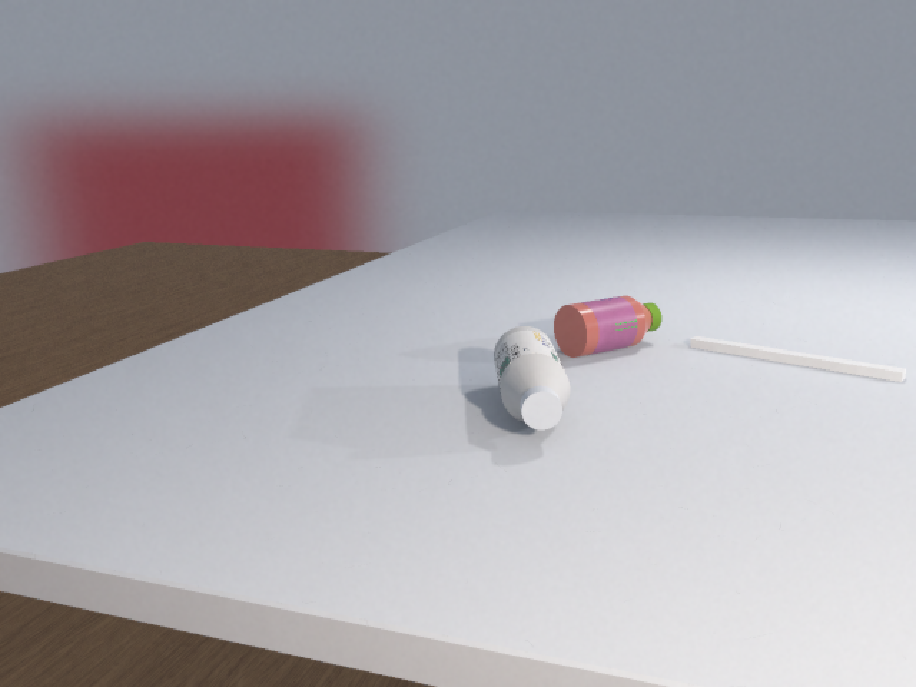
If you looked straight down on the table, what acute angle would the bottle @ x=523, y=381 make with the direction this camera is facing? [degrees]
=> 1
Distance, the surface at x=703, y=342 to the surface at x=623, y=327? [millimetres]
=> 92
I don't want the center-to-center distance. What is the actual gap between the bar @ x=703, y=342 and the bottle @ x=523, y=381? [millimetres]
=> 193
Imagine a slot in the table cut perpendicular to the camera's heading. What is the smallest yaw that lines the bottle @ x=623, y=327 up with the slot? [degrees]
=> 31
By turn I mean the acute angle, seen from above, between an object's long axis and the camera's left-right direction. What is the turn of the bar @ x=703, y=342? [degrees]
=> 38
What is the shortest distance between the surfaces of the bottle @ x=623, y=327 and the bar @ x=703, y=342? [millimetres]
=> 34
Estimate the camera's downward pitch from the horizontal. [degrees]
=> 15
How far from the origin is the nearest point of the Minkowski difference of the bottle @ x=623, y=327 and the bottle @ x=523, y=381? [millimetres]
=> 73
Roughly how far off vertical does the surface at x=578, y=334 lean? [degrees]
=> 0
